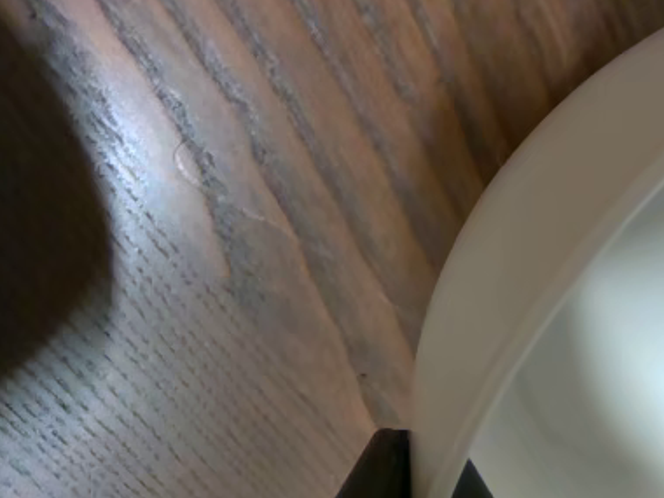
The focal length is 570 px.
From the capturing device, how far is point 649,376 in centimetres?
13.2

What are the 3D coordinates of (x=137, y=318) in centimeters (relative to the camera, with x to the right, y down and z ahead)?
(-4.4, 1.6, 13.8)

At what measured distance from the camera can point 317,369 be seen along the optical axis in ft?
0.47

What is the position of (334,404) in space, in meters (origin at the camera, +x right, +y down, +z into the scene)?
(0.001, 0.040, 0.147)

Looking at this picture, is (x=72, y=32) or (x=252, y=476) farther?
(x=252, y=476)

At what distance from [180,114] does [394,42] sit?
0.05m

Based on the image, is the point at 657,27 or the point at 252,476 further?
the point at 252,476

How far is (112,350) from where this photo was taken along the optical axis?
141mm

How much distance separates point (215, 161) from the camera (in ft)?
0.41

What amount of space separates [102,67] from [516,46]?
0.276ft

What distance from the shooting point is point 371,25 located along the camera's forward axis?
11.5 cm

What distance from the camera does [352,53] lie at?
11.7 cm

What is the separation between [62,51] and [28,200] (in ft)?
0.10

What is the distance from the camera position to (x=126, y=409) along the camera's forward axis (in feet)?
0.48

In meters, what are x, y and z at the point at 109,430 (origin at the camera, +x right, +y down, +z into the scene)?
(-0.055, 0.046, 0.149)

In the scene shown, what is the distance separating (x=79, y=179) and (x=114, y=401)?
55 mm

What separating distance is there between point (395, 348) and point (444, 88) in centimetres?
6.4

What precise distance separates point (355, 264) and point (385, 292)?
0.033 feet

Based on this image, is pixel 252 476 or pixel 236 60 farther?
pixel 252 476

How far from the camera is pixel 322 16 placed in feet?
0.38

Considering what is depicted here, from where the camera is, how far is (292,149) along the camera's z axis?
12.4 centimetres
